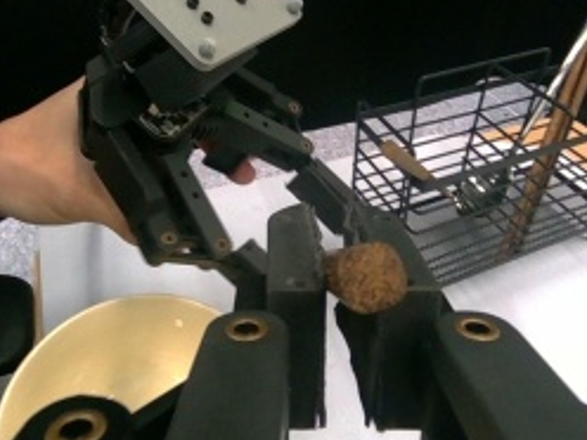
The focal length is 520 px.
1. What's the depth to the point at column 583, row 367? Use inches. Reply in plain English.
I'd say 13.7in.
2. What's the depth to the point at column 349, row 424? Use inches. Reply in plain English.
I'd say 12.5in.
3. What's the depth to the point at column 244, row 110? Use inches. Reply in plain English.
I'd say 9.8in.
